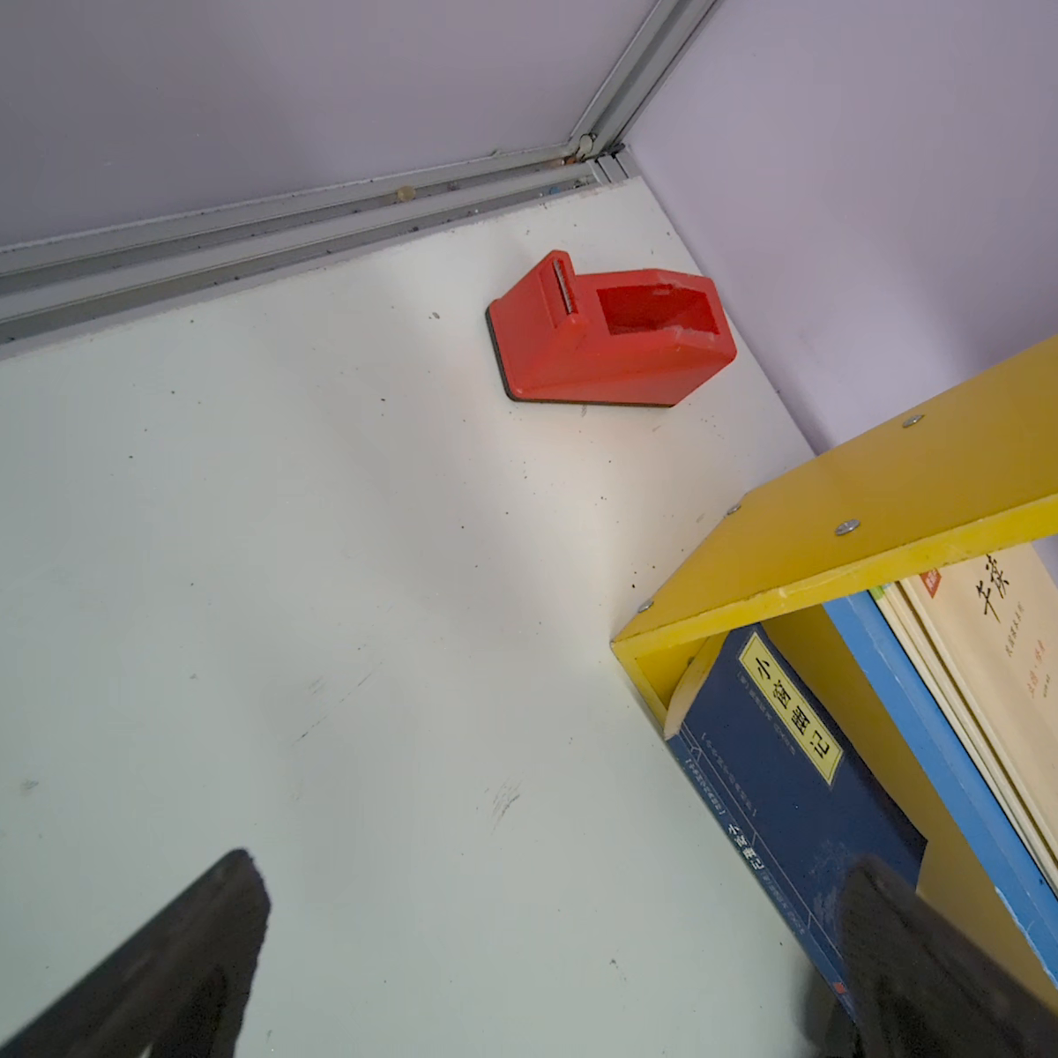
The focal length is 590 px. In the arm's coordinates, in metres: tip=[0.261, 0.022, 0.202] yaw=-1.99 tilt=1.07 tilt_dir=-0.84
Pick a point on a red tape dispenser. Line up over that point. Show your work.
Red tape dispenser: at (555, 339)
Where the gripper would land: (264, 865)
Error right in the picture ≈ 0.082 m
Error up in the picture ≈ 0.238 m
Picture right, in the arm's axes = (cos(yaw), sin(yaw)) = (cos(-1.99), sin(-1.99)) = (-0.407, -0.913)
Picture up, in the arm's axes = (-sin(yaw), cos(yaw)) = (0.913, -0.407)
Move = error right × picture right + error up × picture up = 0.082 × (-0.407, -0.913) + 0.238 × (0.913, -0.407) = (0.184, -0.172) m
New position = tip + move = (0.261, 0.022) + (0.184, -0.172) = (0.445, -0.150) m
Distance to move = √(0.184² + (-0.172)²) = 0.252 m
Lined up before the move (within 0.02 m)? 0.252 ≥ 0.02, so no
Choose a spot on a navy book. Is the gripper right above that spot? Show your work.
Navy book: at (797, 799)
Where the gripper would land: (264, 865)
Error right in the picture ≈ 0.288 m
Error up in the picture ≈ 0.032 m
Picture right, in the arm's axes = (cos(yaw), sin(yaw)) = (cos(-1.99), sin(-1.99)) = (-0.407, -0.913)
Picture up, in the arm's axes = (-sin(yaw), cos(yaw)) = (0.913, -0.407)
Move = error right × picture right + error up × picture up = 0.288 × (-0.407, -0.913) + 0.032 × (0.913, -0.407) = (-0.088, -0.276) m
New position = tip + move = (0.261, 0.022) + (-0.088, -0.276) = (0.173, -0.254) m
Distance to move = √((-0.088)² + (-0.276)²) = 0.290 m
Lined up (within 0.02 m)? 0.290 ≥ 0.02, so no
